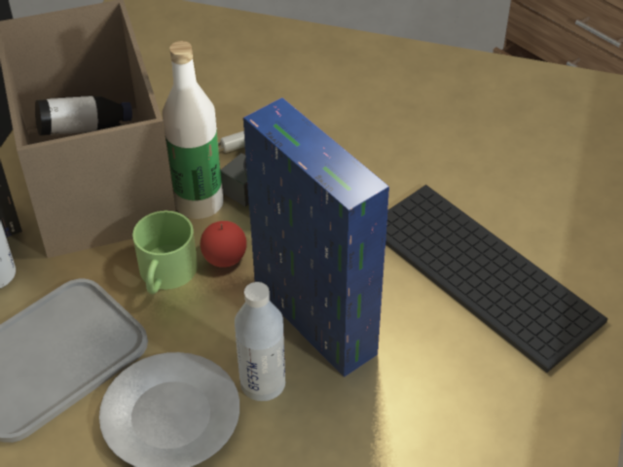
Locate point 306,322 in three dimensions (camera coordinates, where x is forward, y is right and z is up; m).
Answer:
(1.477, -0.007, -0.122)

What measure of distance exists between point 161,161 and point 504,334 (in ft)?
1.785

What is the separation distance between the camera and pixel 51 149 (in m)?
1.465

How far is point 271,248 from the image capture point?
4.764 feet

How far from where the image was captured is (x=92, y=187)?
153.7 cm

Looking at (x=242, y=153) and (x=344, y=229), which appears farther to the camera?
(x=242, y=153)

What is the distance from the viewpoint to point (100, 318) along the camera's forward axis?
5.019 feet

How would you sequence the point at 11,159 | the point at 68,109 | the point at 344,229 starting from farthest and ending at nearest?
the point at 11,159
the point at 68,109
the point at 344,229

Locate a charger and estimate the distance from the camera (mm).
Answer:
(232, 142), 1748 mm

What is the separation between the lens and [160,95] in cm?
186.2

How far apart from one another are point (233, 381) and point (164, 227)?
0.282 m

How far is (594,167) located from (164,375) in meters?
0.773

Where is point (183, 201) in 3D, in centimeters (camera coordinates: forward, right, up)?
(164.4, -19.6, 4.8)

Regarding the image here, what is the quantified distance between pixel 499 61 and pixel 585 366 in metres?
0.663

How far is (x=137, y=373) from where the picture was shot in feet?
4.769

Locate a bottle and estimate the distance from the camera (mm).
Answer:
[260,344], 1345 mm

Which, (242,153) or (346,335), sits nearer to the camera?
(346,335)

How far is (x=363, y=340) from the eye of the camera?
4.702ft

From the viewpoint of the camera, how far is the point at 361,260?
1304mm
